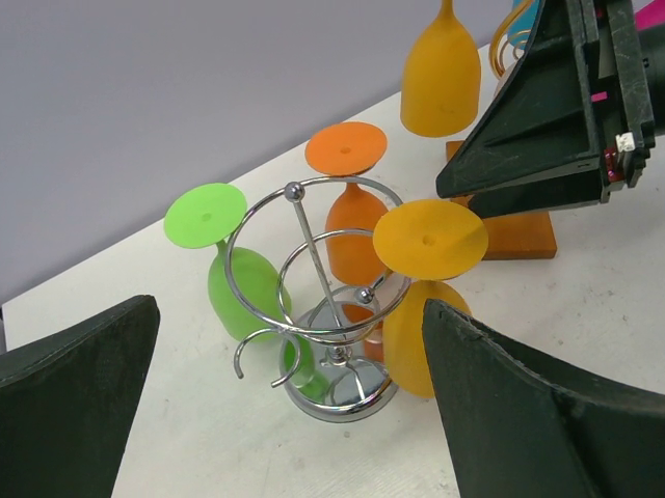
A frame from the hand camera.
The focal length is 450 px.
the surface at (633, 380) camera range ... 48.2 centimetres
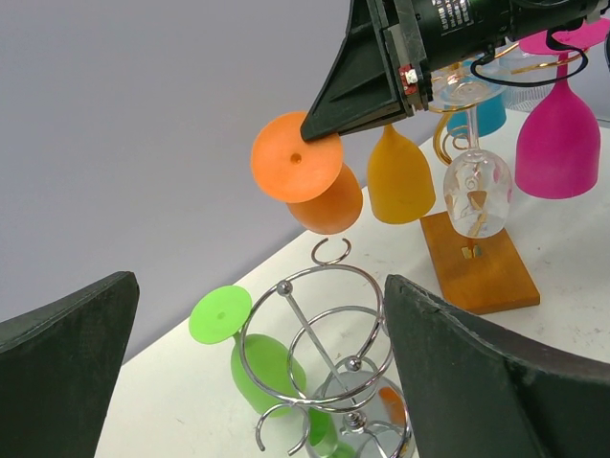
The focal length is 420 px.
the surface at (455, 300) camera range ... 61.8 centimetres
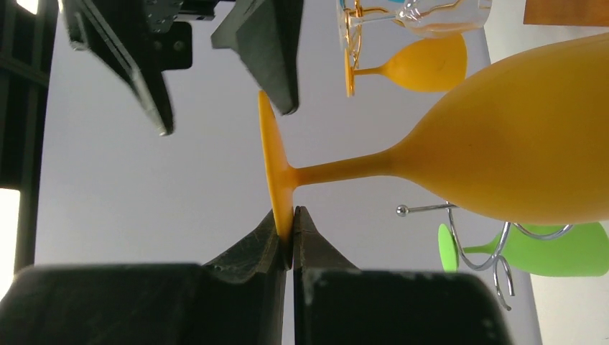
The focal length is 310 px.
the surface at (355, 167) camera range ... 13.1 centimetres
